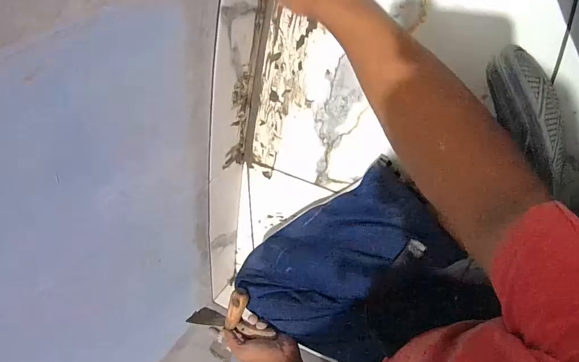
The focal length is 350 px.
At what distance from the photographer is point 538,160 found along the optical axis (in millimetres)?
251

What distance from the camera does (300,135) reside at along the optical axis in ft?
1.67

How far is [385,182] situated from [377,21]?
0.23m

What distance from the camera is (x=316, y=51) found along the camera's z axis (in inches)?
16.73

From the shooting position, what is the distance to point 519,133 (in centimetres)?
25.5

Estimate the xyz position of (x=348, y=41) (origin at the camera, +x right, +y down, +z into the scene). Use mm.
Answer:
(48, -119, 279)

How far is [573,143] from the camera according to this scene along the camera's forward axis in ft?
1.01

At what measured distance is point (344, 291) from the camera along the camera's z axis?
453mm

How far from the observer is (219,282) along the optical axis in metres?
0.76

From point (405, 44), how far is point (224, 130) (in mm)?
300

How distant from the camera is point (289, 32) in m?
0.43

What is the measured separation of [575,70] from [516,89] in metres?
0.13

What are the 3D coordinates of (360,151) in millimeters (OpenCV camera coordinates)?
(96, -40, 473)

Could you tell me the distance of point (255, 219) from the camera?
670 mm

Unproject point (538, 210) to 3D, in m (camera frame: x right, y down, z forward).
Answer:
(0.168, 0.020, 0.195)
